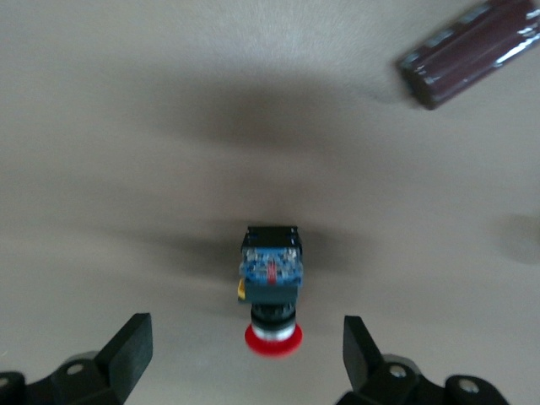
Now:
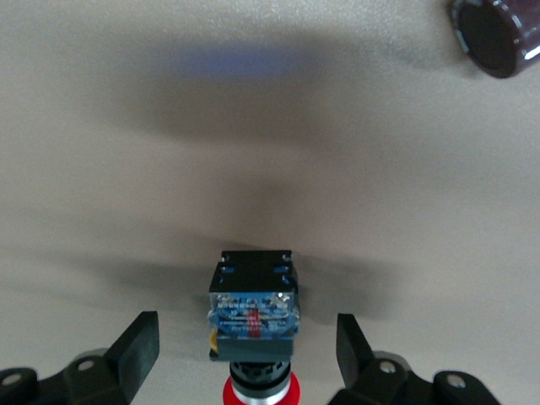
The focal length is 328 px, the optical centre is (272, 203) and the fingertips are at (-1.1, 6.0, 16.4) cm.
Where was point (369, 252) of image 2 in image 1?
[352, 227]
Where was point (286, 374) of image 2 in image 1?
[292, 316]
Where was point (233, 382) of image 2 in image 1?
[254, 322]
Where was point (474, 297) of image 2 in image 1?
[430, 264]
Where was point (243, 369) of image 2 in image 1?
[262, 310]
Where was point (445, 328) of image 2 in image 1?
[410, 288]
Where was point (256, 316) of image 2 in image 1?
[273, 267]
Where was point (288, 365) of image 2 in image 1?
[294, 310]
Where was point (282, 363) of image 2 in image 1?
[289, 306]
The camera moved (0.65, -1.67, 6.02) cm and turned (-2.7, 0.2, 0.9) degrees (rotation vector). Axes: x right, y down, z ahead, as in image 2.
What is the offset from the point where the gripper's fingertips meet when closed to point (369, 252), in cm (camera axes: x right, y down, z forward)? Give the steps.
Match in image 1: (352, 227)
Lens distortion: small
Corrected for the turn = (352, 227) rotated by (2.7, -0.2, -0.9) degrees = (351, 210)
Shift in y = 210 - 252 = -42 px
Pixels from centre = 210 - 203 = 7 px
Depth = (focal length · move down - pixels from centre · move ahead) / shift = (328 · (-1.67) - 7 · 6.02) / (-42) = (-547.76 - 42.14) / (-42) = -589.9 / (-42) = 14.0 cm
Right of the camera = (x - centre x) · depth / focal length = (369 - 272) · 14.0 / 328 = 4.1 cm
Down from the camera = (y - centre y) · depth / focal length = (252 - 203) · 14.0 / 328 = 2.1 cm
Offset = (right, down, depth) - fingertips = (4.1, 2.1, 14.0) - (-1.1, 6.0, 16.4) = (5.2, -3.9, -2.4) cm
Would closing now pinch that exact spot? no
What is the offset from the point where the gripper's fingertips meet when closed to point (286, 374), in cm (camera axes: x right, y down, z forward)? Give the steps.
Match in image 1: (292, 316)
Lens distortion: small
Corrected for the turn = (292, 316) rotated by (2.7, -0.2, -0.9) degrees = (292, 299)
Shift in y = 299 - 374 = -75 px
Pixels from centre = 299 - 203 = 96 px
Depth = (focal length · move down - pixels from centre · move ahead) / shift = (328 · (-1.67) - 96 · 6.02) / (-75) = (-547.76 - 577.92) / (-75) = -1125.68 / (-75) = 15.0 cm
Right of the camera = (x - centre x) · depth / focal length = (286 - 272) · 15.0 / 328 = 0.6 cm
Down from the camera = (y - centre y) · depth / focal length = (374 - 203) · 15.0 / 328 = 7.8 cm
Offset = (right, down, depth) - fingertips = (0.6, 7.8, 15.0) - (-1.1, 6.0, 16.4) = (1.7, 1.8, -1.4) cm
Would closing now pinch that exact spot? no
